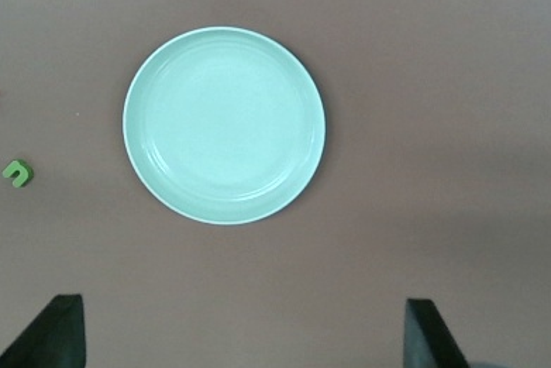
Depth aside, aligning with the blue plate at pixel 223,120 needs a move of 48 millimetres to the left and 6 millimetres up.
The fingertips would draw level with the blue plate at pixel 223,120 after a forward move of 391 millimetres.
